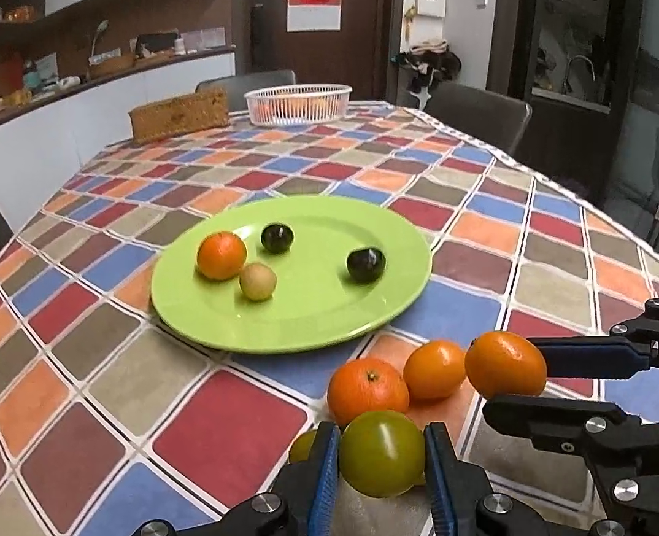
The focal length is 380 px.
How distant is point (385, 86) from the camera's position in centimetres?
226.8

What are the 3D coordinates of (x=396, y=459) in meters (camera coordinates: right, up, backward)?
(0.019, -0.056, -0.100)

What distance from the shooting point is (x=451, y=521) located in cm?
6.7

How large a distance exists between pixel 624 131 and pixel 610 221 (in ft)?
3.58

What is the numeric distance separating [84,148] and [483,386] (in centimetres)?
216.5

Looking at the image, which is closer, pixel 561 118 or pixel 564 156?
pixel 561 118

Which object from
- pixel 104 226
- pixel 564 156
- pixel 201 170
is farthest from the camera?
pixel 564 156

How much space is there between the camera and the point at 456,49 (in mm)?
1936

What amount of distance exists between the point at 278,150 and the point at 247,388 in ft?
1.68

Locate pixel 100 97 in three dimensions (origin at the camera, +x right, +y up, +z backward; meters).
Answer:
(-1.190, 0.924, -1.549)

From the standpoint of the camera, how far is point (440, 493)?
3.08 inches

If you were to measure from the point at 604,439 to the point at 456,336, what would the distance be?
0.515 feet

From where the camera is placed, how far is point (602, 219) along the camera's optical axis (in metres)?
0.41

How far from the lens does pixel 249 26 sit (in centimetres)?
194.3

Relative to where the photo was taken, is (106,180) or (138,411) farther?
(106,180)

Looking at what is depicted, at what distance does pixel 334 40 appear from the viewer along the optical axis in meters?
2.14

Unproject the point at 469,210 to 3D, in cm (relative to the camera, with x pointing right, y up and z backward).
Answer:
(15.7, 6.9, -40.9)

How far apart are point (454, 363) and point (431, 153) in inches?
19.90

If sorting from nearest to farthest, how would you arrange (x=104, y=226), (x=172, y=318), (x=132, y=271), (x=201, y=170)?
(x=172, y=318)
(x=132, y=271)
(x=104, y=226)
(x=201, y=170)

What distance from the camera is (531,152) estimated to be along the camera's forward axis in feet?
6.44

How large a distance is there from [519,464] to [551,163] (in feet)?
7.92

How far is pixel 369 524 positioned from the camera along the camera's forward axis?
137 millimetres

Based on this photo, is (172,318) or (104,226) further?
(104,226)
